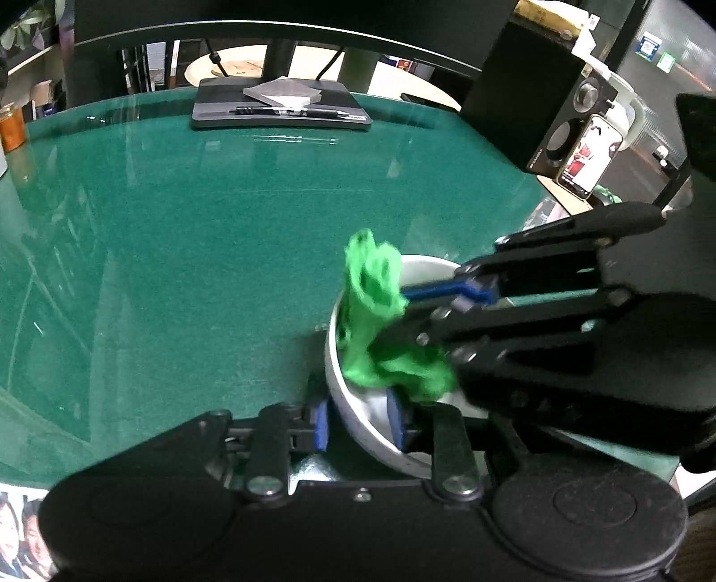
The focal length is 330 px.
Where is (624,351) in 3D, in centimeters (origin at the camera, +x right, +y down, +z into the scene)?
(6.1, 1.0, 6.0)

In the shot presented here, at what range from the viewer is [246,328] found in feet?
0.602

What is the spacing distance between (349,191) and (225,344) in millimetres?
185

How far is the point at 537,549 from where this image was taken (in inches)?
1.47

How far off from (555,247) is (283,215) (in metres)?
0.199

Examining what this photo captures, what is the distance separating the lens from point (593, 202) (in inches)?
19.65

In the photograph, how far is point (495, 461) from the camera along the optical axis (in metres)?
0.081

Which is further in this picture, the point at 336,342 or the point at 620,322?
the point at 336,342

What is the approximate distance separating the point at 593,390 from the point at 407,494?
0.147 feet

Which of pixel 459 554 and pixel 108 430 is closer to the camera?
pixel 459 554

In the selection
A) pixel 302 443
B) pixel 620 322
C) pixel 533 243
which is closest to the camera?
pixel 620 322

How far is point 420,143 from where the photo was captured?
16.20 inches

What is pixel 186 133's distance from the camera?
0.292 m

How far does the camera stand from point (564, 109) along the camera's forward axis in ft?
1.233

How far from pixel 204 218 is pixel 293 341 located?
4.90 inches

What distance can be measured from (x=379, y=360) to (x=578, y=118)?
1.805 ft

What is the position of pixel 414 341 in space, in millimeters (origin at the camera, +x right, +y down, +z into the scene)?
(18, 12, 120)

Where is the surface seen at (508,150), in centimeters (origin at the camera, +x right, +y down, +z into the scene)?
(24.9, -27.3, 48.6)

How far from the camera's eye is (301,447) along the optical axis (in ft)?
0.341

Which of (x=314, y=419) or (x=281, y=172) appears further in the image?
(x=281, y=172)

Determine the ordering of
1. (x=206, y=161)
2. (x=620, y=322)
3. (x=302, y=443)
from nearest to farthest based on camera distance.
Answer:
(x=620, y=322) < (x=302, y=443) < (x=206, y=161)

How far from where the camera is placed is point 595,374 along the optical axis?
6.0cm

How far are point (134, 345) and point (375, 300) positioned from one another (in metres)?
0.137
